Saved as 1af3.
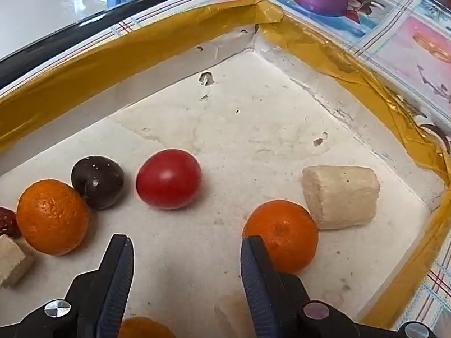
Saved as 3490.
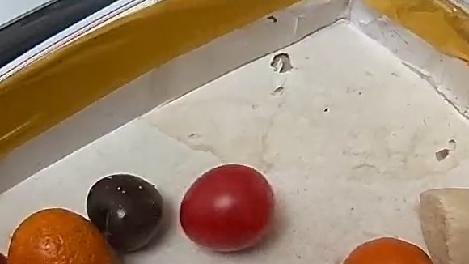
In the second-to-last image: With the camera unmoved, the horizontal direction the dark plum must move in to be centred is right.
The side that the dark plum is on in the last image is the left.
